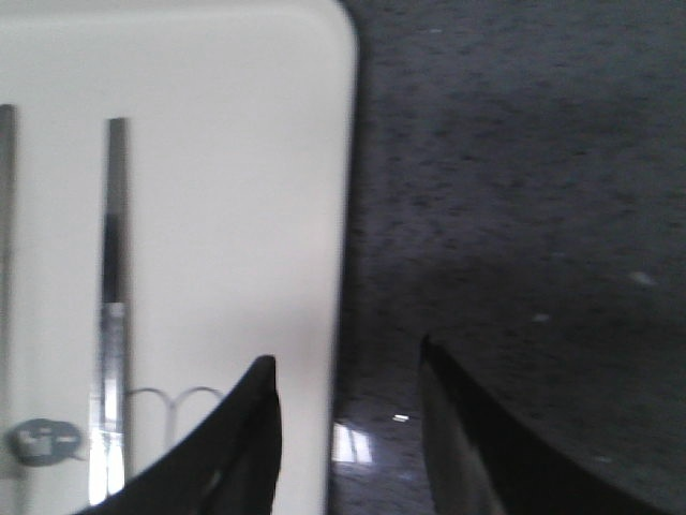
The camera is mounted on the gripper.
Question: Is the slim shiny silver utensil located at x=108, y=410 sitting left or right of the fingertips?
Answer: I'd say left.

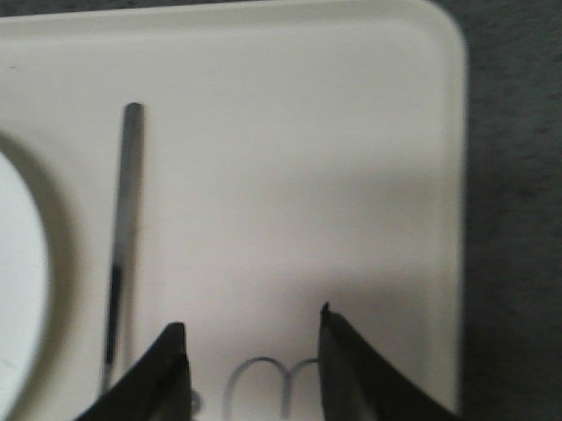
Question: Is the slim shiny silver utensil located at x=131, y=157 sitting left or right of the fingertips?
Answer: I'd say left.

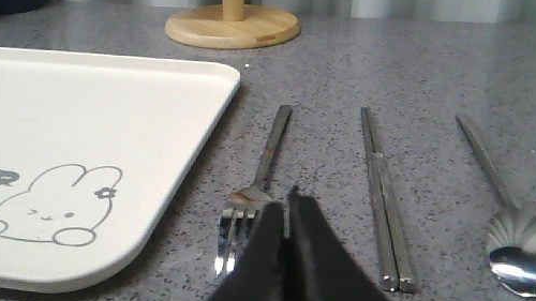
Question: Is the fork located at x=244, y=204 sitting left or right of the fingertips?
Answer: I'd say left.

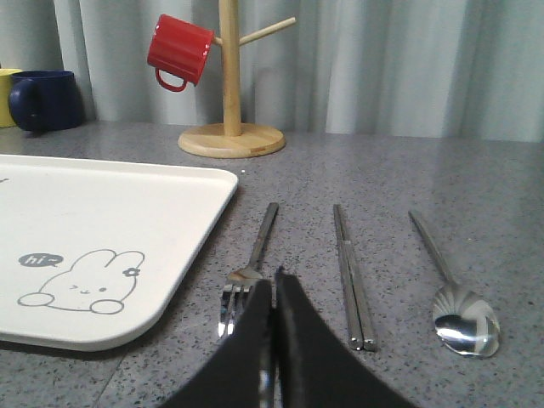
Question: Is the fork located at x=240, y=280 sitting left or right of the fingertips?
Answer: I'd say left.

